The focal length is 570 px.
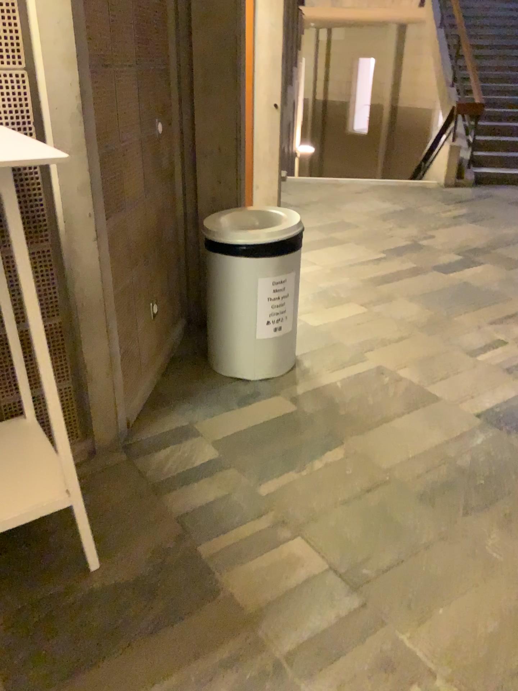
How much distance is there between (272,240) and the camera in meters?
2.44

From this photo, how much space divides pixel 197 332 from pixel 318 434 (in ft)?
3.67

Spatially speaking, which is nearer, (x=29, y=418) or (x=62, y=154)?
(x=62, y=154)

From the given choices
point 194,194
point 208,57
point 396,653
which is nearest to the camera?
point 396,653

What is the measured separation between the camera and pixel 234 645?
1.48 metres

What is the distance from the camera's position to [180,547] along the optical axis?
69.5 inches

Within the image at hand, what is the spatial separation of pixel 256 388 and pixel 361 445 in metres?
0.59

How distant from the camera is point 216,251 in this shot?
2.48 meters

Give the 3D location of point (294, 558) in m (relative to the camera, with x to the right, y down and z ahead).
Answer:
(0.11, 0.67, 1.74)

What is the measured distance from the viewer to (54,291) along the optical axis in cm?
188

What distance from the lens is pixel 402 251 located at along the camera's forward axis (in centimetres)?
462

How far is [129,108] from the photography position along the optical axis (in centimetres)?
217

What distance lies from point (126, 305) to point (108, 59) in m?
0.89

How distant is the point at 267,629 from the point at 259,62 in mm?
3591

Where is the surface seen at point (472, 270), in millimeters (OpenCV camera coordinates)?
(1566, -497, 4199)

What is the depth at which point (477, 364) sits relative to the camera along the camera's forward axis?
289cm

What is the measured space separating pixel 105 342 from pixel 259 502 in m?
0.77

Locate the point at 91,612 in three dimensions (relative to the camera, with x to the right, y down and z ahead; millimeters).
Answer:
(-449, 742, 1553)

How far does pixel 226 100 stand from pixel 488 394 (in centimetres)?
182

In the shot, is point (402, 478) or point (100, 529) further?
point (402, 478)

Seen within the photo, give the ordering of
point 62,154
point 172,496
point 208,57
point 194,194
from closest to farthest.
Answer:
point 62,154, point 172,496, point 208,57, point 194,194

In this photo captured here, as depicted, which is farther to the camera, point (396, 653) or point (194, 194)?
point (194, 194)

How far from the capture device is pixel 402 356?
2.97 metres
